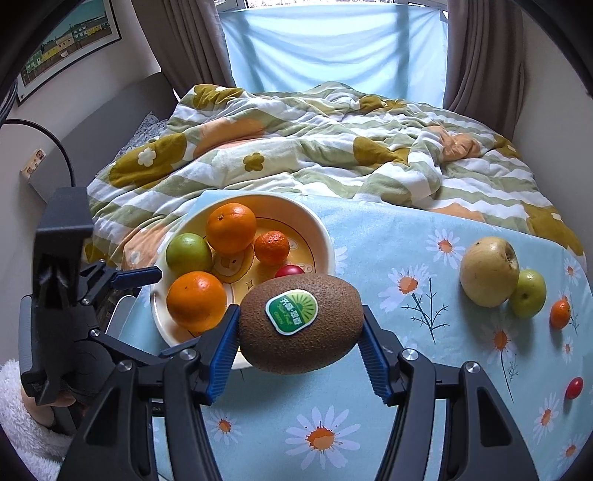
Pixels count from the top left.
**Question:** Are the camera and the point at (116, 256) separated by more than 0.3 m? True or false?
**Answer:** true

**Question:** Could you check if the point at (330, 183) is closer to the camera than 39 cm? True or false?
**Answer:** false

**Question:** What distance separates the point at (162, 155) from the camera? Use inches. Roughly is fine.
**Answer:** Estimated at 26 in.

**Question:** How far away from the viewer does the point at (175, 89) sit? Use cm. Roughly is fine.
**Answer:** Maybe 105 cm.

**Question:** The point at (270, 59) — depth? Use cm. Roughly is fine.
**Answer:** Approximately 101 cm.

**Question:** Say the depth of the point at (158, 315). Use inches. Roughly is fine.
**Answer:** Around 8 in.

